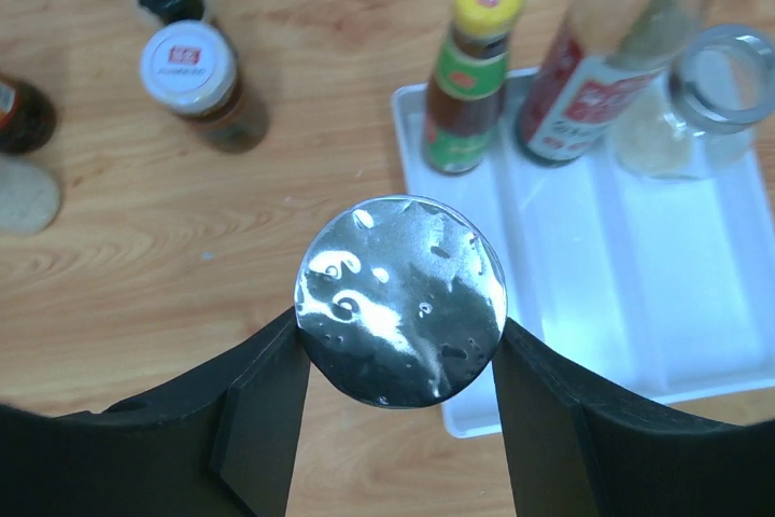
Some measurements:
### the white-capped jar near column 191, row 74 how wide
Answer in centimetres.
That'd be about 5.7 cm.

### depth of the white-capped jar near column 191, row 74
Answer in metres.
About 0.310 m from the camera.

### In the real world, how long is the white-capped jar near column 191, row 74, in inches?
My estimate is 4.2 in.

